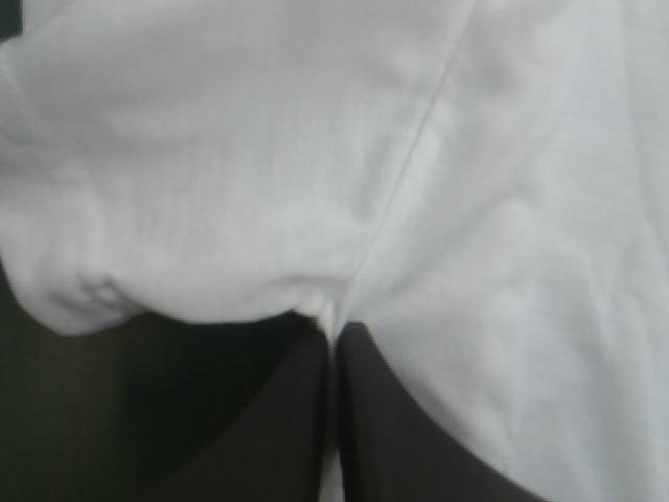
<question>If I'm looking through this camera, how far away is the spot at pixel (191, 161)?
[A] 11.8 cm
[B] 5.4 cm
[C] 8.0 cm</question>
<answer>A</answer>
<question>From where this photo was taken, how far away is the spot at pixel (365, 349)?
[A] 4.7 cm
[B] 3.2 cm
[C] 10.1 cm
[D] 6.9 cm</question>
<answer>C</answer>
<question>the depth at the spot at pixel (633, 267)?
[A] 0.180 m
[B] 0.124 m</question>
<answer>B</answer>
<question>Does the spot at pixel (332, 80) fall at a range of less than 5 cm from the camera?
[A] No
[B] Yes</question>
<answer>A</answer>
